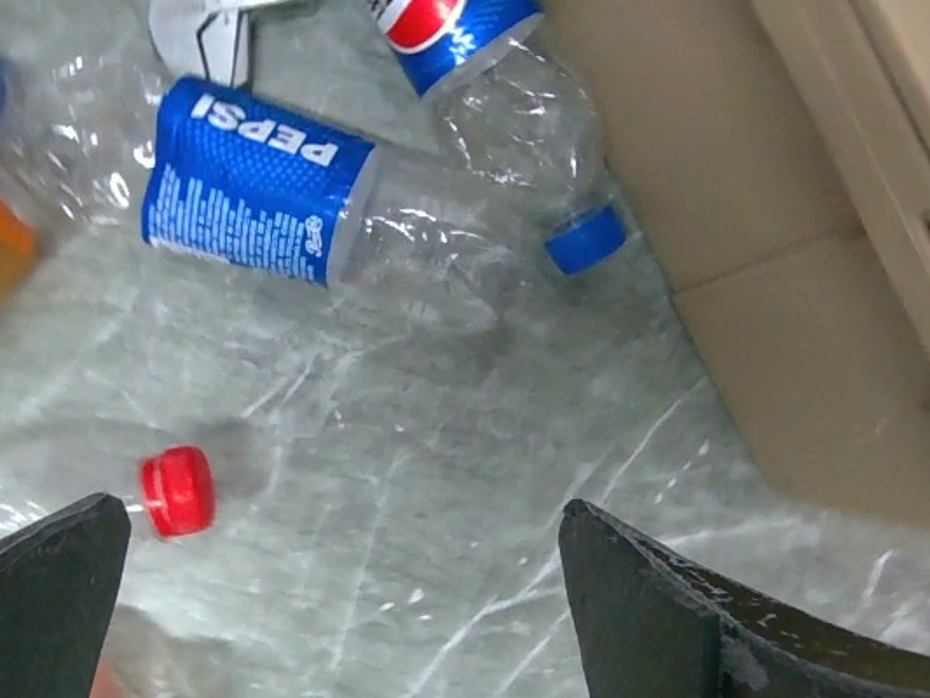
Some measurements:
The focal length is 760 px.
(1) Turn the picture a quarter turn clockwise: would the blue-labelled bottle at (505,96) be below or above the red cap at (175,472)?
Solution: below
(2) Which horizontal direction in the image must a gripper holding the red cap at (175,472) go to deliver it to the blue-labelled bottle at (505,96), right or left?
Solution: right
